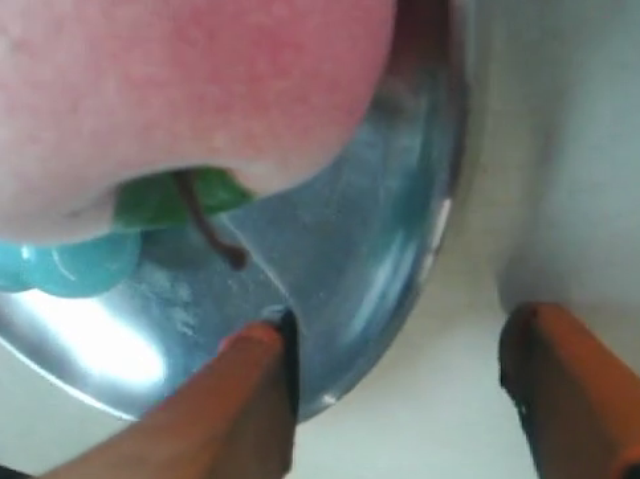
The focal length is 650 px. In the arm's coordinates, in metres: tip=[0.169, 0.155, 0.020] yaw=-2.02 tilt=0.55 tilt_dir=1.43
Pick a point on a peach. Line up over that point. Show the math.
Peach: at (182, 39)
Spot straight below the gripper: (475, 278)
Offset right in the image ≈ -0.018 m
Offset up in the image ≈ 0.062 m
Image right, in the arm's axes = (cos(yaw), sin(yaw)) = (cos(-2.02), sin(-2.02)) = (-0.434, -0.901)
Image up, in the arm's axes = (-sin(yaw), cos(yaw)) = (0.901, -0.434)
Move = offset right × image right + offset up × image up = -0.018 × (-0.434, -0.901) + 0.062 × (0.901, -0.434) = (0.064, -0.011) m
Goal = tip + move = (0.169, 0.155) + (0.064, -0.011) = (0.233, 0.144) m
Distance to move = √(0.064² + (-0.011)²) = 0.065 m
Lined up already (within 0.02 m)? 0.065 ≥ 0.02, so no
